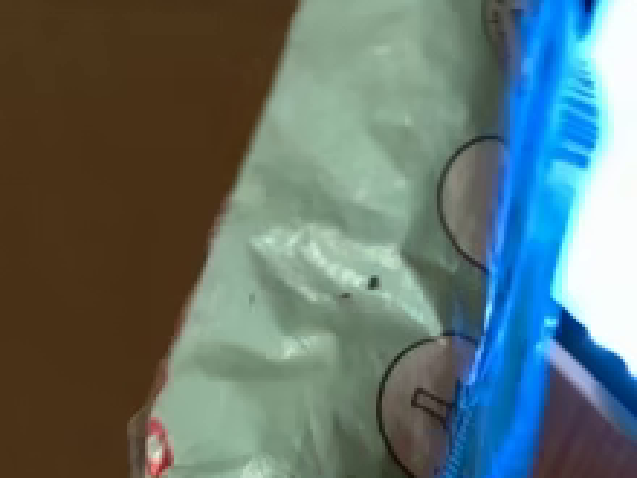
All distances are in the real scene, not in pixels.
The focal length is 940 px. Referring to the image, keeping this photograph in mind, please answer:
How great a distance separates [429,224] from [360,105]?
14 millimetres

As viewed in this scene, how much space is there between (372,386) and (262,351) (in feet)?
0.035

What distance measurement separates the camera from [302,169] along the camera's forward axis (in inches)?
3.51

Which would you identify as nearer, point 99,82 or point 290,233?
point 290,233

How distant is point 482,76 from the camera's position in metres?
0.086

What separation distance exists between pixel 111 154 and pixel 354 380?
193 millimetres

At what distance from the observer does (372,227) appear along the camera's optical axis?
0.084 meters

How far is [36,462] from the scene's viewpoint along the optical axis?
369 millimetres

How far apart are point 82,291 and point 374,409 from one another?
0.767 feet

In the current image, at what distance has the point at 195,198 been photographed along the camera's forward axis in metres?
0.275

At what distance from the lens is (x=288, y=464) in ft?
0.256

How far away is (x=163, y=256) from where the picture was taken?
0.292m

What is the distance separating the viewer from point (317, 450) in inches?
3.08

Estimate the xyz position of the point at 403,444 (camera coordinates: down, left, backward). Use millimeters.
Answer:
(17, -7, -79)

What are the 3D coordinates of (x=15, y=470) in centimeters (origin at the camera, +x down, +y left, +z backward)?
(9.1, 11.9, -37.3)

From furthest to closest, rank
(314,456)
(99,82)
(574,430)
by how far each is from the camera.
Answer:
1. (574,430)
2. (99,82)
3. (314,456)

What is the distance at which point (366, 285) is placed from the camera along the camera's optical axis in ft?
0.271

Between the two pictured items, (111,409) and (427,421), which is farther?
(111,409)

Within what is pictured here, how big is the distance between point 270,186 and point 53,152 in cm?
18.1

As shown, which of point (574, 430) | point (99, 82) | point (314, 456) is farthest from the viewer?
point (574, 430)

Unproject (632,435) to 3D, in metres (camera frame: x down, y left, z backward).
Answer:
(0.033, -0.053, -0.161)

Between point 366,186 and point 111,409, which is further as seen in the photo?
point 111,409

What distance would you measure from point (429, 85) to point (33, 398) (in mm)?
285
